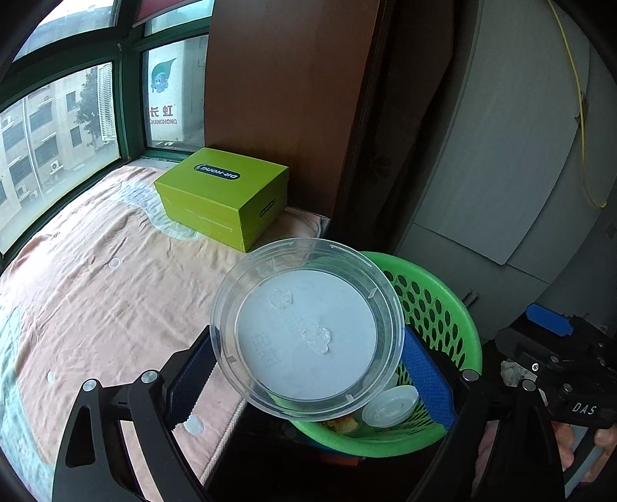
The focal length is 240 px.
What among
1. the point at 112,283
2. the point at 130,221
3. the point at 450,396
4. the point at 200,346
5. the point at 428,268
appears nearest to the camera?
the point at 450,396

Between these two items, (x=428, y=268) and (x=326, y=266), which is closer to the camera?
(x=326, y=266)

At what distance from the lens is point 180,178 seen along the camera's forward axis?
0.35 meters

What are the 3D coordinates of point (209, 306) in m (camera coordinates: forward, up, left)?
(0.285, -0.071, 0.129)

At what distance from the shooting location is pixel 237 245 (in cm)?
35.9

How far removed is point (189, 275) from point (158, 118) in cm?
93.1

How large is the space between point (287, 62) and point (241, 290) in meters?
0.37

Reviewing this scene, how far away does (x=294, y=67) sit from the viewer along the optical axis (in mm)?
298

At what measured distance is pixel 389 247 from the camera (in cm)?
77.5

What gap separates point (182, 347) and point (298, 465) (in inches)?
13.58

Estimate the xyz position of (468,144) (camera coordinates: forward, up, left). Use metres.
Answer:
(0.444, 0.265, -0.390)

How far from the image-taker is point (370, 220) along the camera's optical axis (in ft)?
2.62

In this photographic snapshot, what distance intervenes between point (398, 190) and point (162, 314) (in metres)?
0.72

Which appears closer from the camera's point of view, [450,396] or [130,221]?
[450,396]

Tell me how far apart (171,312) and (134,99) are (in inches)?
29.54

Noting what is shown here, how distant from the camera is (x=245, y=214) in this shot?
0.32 metres

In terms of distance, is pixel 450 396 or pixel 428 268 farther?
pixel 428 268

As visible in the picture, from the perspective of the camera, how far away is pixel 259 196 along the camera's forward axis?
0.34 meters

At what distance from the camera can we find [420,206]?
0.60m

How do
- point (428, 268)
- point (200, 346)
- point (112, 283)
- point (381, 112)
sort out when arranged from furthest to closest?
point (428, 268) → point (381, 112) → point (112, 283) → point (200, 346)

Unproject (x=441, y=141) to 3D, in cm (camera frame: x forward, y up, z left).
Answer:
(48.7, 27.8, -33.1)

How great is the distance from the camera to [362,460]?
0.36 m

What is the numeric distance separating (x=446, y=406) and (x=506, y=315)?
3.347 ft
